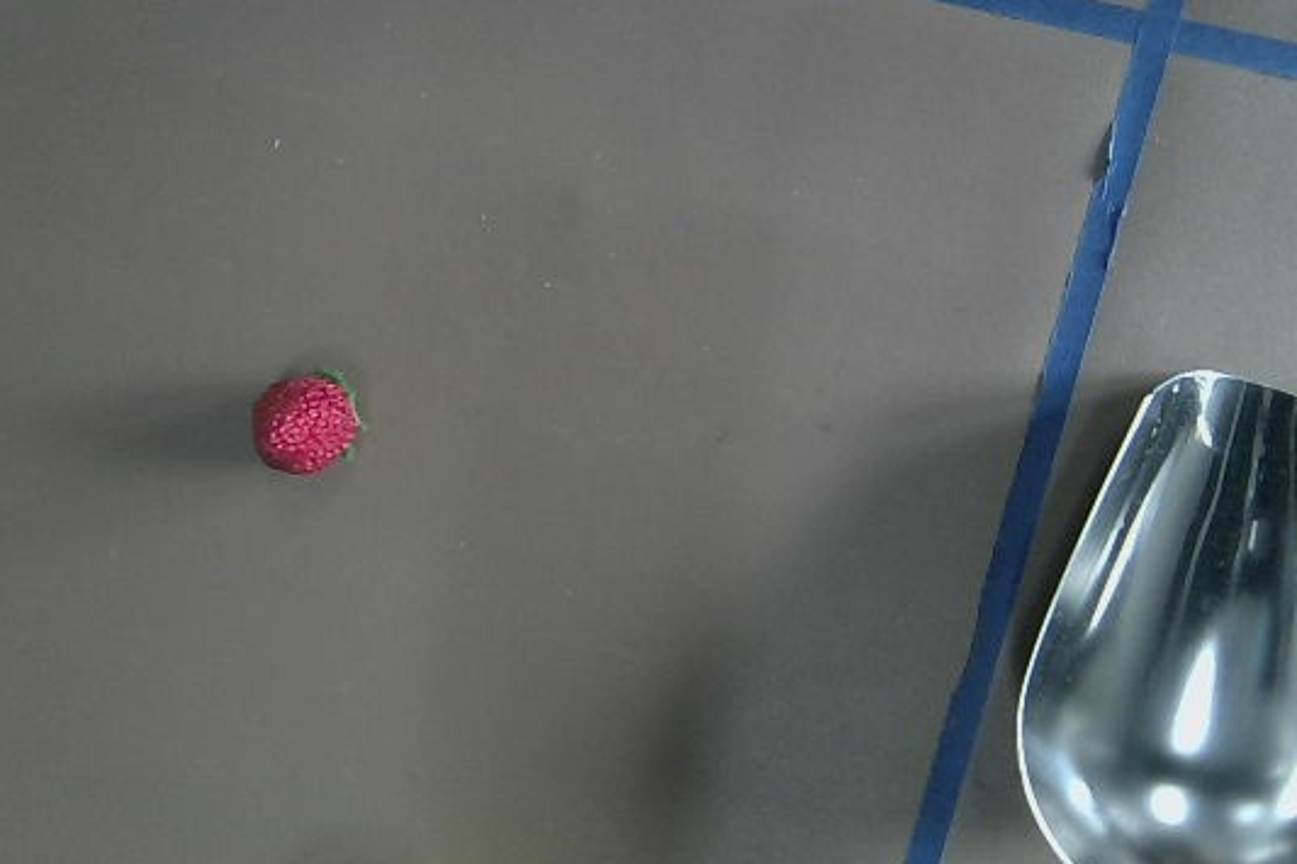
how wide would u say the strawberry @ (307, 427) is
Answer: Maybe 3.2 cm.
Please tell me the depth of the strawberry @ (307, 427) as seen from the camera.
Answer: 34.9 cm, roughly.
